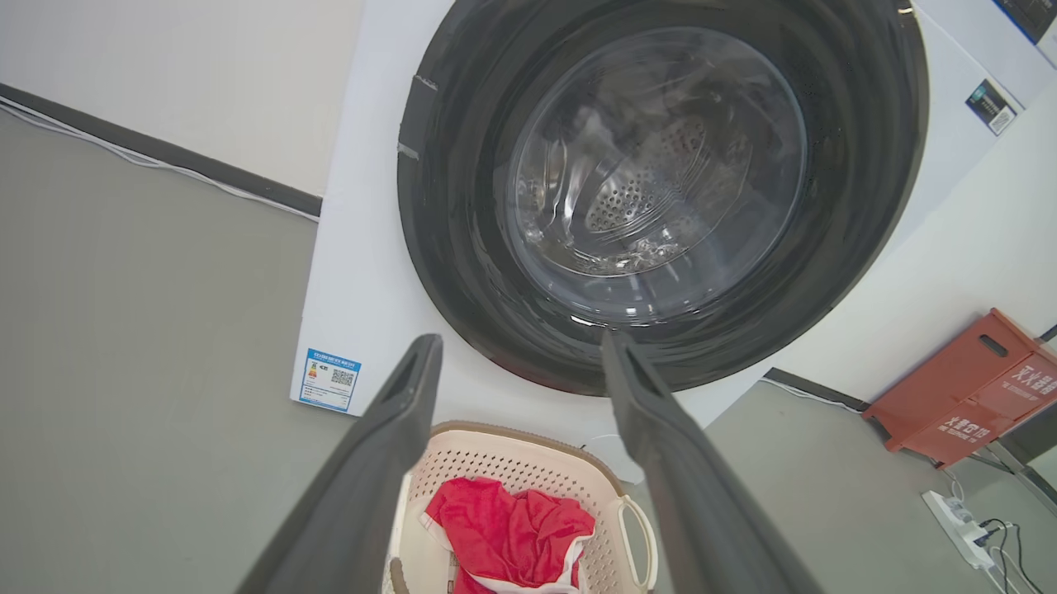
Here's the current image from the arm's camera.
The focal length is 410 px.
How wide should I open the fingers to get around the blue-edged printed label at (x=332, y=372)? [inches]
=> 3.0 in.
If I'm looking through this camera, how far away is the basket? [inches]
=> 23.6 in.
